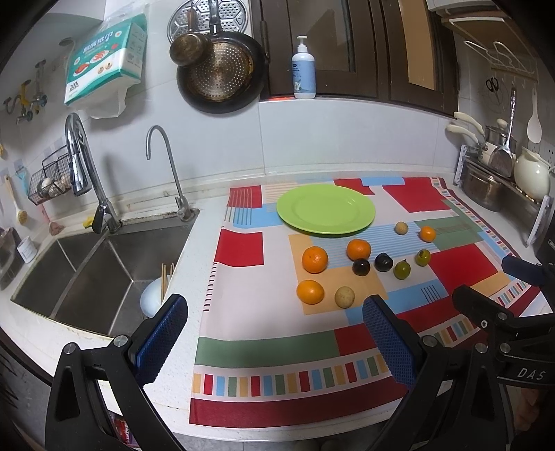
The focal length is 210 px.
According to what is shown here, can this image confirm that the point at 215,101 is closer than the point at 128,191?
Yes

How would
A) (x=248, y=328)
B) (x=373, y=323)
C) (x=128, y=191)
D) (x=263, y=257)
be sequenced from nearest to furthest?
(x=373, y=323) < (x=248, y=328) < (x=263, y=257) < (x=128, y=191)

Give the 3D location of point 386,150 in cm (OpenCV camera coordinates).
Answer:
(33.7, -25.7, 54.5)

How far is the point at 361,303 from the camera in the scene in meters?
0.268

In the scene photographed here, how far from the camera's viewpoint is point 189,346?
22.8cm

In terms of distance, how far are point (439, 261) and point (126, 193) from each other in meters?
0.859

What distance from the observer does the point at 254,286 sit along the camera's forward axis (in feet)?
1.027

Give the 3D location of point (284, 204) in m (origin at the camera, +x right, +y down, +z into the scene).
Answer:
(0.021, -0.069, 0.478)

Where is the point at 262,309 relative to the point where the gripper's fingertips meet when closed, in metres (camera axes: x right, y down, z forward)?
(-0.016, 0.066, 0.147)

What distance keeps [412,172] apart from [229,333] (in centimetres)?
68.6

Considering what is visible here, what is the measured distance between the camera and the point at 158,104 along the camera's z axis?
1.396 ft

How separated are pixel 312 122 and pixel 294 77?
13.5 cm

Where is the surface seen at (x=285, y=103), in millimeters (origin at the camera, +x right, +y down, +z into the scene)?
(27, -334, 464)

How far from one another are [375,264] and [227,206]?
1.154 ft

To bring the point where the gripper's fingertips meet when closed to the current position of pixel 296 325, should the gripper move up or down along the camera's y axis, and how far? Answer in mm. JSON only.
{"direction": "down", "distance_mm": 79}

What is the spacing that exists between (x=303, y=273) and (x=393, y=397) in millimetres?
225

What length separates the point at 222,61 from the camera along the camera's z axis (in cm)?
35.3

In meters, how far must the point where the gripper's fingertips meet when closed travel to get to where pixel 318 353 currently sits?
0.144

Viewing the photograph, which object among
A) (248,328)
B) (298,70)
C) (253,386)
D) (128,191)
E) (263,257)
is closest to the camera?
(253,386)

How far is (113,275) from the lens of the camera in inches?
20.60

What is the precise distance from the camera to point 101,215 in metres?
0.429

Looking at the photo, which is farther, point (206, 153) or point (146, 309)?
point (206, 153)

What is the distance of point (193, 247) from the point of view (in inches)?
15.95

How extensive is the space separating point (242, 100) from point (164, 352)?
51.9cm

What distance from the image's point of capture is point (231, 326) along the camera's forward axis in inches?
10.04

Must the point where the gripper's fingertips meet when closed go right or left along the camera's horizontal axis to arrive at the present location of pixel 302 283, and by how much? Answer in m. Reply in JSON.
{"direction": "right", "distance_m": 0.037}

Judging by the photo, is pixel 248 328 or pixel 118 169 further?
pixel 118 169
